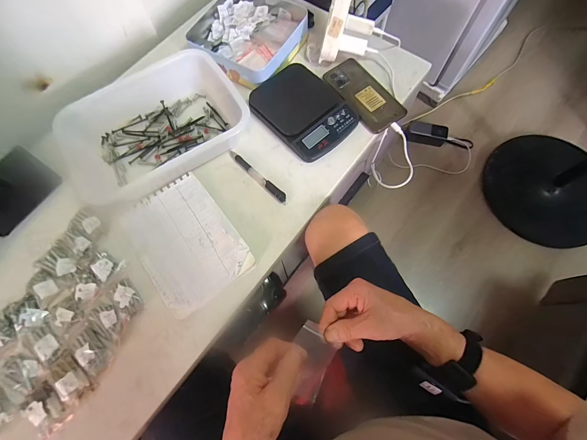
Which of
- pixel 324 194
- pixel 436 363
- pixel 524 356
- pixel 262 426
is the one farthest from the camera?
pixel 524 356

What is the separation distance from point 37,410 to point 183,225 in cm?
29.8

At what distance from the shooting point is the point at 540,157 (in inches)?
36.75

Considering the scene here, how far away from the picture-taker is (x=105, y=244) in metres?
0.47

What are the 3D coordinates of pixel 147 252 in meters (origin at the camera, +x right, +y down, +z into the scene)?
(-0.231, 0.052, 0.456)

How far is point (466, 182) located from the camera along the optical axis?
953 millimetres

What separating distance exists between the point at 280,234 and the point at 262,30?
0.43m

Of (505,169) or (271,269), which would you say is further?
(505,169)

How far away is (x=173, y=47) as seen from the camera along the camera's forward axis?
1.975ft

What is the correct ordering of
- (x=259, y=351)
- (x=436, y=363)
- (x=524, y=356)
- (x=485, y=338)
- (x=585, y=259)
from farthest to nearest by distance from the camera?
(x=585, y=259) → (x=485, y=338) → (x=524, y=356) → (x=436, y=363) → (x=259, y=351)

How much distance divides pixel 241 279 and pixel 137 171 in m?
0.27

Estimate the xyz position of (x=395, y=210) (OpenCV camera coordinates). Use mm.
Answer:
(325, -31, 925)

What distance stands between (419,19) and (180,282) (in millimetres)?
1029

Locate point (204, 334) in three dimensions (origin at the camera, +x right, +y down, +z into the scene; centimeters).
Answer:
(-12.9, 16.5, 41.7)

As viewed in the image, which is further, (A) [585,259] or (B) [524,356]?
(A) [585,259]

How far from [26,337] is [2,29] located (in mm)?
480

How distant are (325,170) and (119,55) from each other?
50.4cm

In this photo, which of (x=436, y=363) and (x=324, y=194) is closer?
(x=436, y=363)

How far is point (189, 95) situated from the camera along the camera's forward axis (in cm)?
55.7

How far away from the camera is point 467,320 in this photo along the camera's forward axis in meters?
0.80

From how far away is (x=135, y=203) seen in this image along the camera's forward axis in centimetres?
47.5

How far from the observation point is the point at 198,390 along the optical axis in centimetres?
47.1

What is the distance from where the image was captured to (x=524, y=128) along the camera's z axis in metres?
1.07
